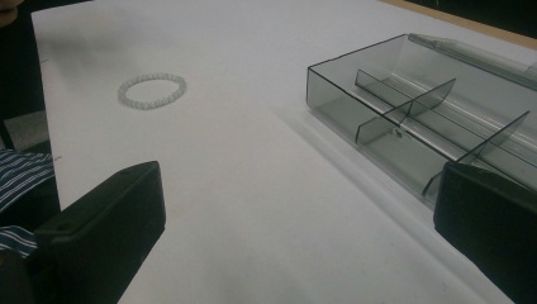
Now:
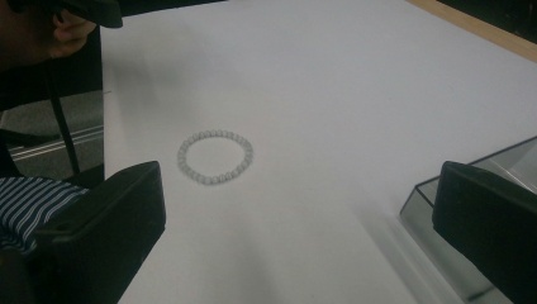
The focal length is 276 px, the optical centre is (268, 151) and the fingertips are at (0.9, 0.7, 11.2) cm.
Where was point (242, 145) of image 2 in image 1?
[176, 82]
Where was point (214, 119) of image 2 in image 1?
[150, 68]
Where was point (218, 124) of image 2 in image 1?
[154, 70]
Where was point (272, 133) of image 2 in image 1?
[203, 71]
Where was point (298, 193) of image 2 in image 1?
[226, 105]
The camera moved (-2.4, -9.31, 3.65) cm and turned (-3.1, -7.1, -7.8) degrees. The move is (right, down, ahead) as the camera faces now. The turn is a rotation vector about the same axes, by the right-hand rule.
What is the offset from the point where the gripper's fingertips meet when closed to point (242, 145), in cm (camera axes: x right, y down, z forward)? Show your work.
Same point in image 1: (176, 82)
Lens distortion: small
Without the rotation = (176, 82) rotated by (3.1, 7.1, 7.8) degrees = (222, 59)
Shift in y = 59 - 145 = -86 px
Pixels from centre = 59 - 151 = -92 px
Depth = (focal length · move down - pixels from centre · move ahead) / shift = (276 · (-9.31) - (-92) · 3.65) / (-86) = (-2569.56 - (-335.8)) / (-86) = -2233.76 / (-86) = 26.0 cm
Right of the camera = (x - centre x) · depth / focal length = (242 - 268) · 26.0 / 276 = -2.4 cm
Down from the camera = (y - centre y) · depth / focal length = (145 - 151) · 26.0 / 276 = -0.6 cm
From the fingertips = (right, down, depth) - fingertips = (-2.4, -0.6, 26.0) - (0.9, 0.7, 11.2) = (-3.3, -1.3, 14.8) cm
If I closed now, would that point be between the fingertips? no
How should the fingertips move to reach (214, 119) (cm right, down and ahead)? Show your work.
Same point in image 1: (150, 68)
Lens distortion: small
Without the rotation = (150, 68) rotated by (3.1, 7.1, 7.8) degrees = (200, 43)
Shift in y = 43 - 119 = -76 px
Pixels from centre = 43 - 151 = -108 px
Depth = (focal length · move down - pixels from centre · move ahead) / shift = (276 · (-9.31) - (-108) · 3.65) / (-76) = (-2569.56 - (-394.2)) / (-76) = -2175.36 / (-76) = 28.6 cm
Right of the camera = (x - centre x) · depth / focal length = (214 - 268) · 28.6 / 276 = -5.6 cm
Down from the camera = (y - centre y) · depth / focal length = (119 - 151) · 28.6 / 276 = -3.3 cm
From the fingertips = (right, down, depth) - fingertips = (-5.6, -3.3, 28.6) - (0.9, 0.7, 11.2) = (-6.5, -4.0, 17.4) cm
If I closed now, would that point be between the fingertips? no
